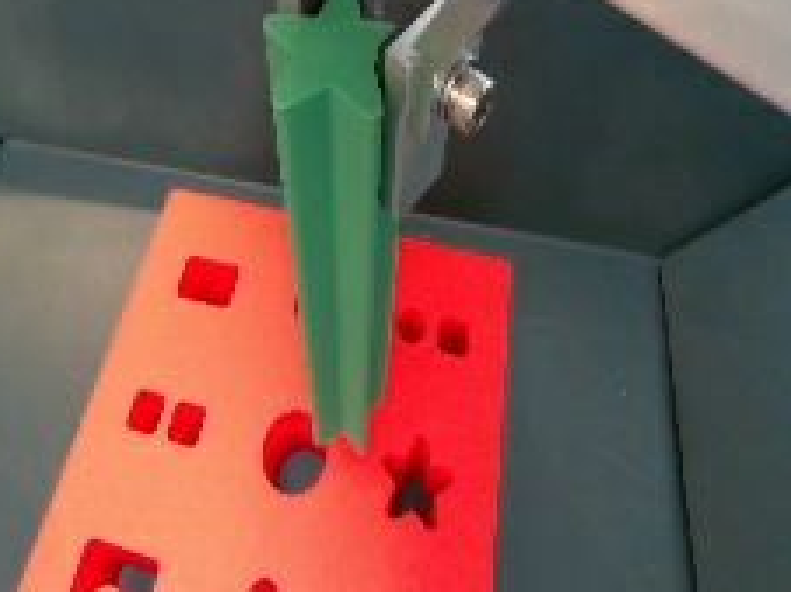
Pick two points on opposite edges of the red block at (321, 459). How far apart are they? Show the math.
Real span ≈ 23.6 cm
Edges: (74, 445), (500, 470)
Span in the image = √((500 - 74)² + (470 - 445)²) = 427 px
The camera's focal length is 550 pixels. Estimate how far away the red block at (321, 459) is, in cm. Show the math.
Distance from the camera = focal length · real span / span in the image = 550 · 23.6 / 427 = 30.4 cm
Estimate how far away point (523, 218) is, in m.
0.41
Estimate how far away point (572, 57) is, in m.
0.32
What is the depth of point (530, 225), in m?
0.41
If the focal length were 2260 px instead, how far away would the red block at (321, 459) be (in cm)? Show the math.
Distance from the camera = focal length · real span / span in the image = 2260 · 23.6 / 427 = 124.9 cm
